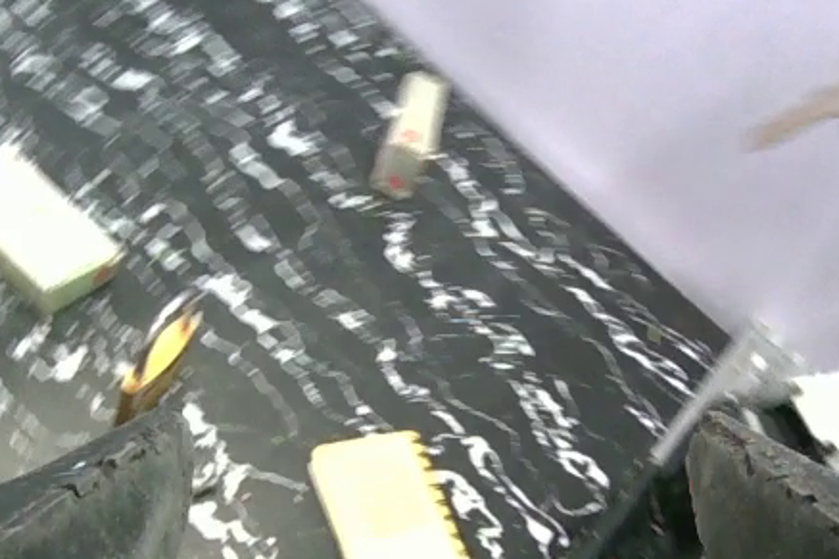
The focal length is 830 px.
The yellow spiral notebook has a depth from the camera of 554 mm.
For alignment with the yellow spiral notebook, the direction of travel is left.
